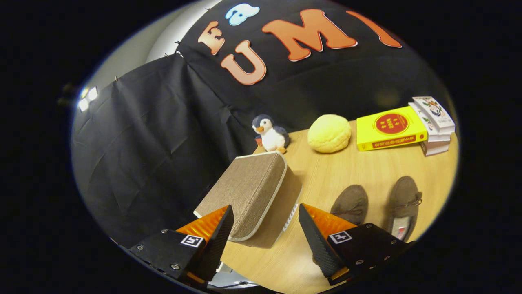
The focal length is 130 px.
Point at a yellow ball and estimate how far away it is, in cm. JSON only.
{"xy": [329, 133], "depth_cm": 40.2}
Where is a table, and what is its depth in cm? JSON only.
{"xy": [326, 171], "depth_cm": 40.6}
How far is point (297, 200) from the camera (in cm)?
37.2
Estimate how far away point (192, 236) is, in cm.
6.3
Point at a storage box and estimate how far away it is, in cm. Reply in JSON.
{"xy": [244, 192], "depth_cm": 27.5}
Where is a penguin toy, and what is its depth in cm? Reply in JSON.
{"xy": [270, 133], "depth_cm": 60.3}
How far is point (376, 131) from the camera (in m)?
0.329
